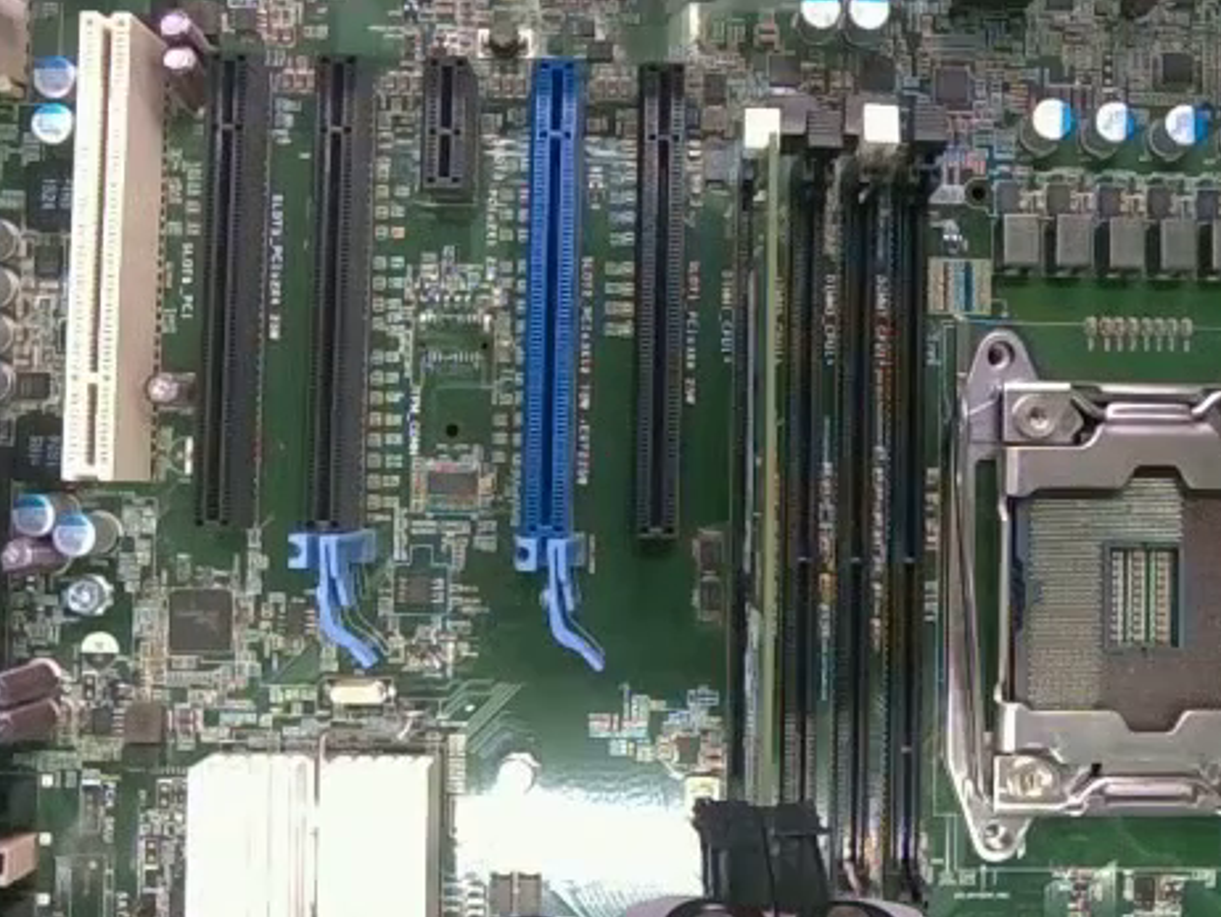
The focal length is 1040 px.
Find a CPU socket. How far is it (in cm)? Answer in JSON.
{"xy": [1148, 654], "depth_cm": 20.3}
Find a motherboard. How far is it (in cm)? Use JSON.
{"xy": [844, 323], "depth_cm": 20.4}
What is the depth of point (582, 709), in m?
0.201
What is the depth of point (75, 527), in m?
0.192
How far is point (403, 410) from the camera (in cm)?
20.2
